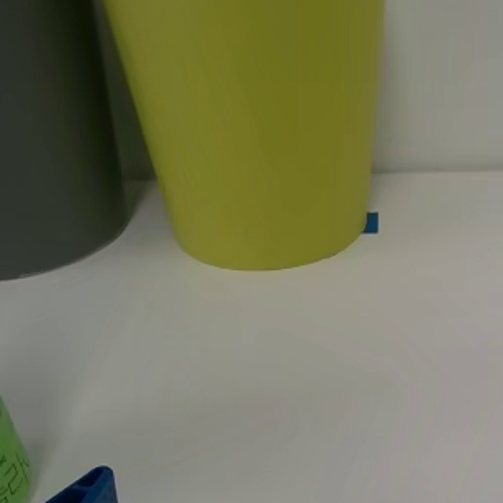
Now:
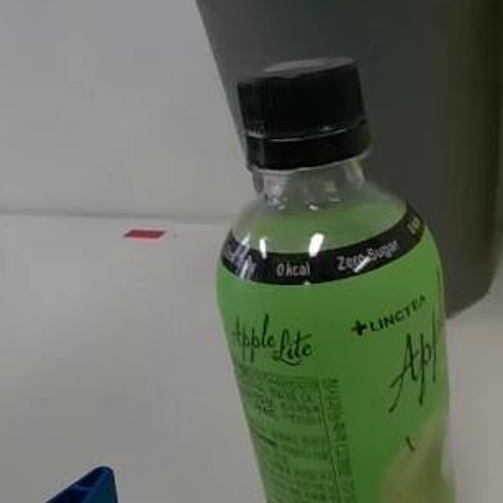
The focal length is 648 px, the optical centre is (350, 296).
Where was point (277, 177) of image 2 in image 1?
out of view
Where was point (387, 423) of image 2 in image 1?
out of view
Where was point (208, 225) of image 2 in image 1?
out of view
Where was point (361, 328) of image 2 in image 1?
out of view
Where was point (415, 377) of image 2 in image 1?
out of view
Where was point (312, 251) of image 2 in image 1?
out of view
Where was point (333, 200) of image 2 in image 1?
out of view
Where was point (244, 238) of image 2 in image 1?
out of view
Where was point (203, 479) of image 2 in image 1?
out of view
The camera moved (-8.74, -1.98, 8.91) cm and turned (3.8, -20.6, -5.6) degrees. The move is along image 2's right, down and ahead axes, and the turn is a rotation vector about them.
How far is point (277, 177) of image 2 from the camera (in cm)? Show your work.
Same point in image 1: out of view, so can't triangulate
Depth ≈ 15.5 cm
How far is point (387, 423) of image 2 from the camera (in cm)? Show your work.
Same point in image 1: out of view, so can't triangulate
Depth ≈ 16.8 cm
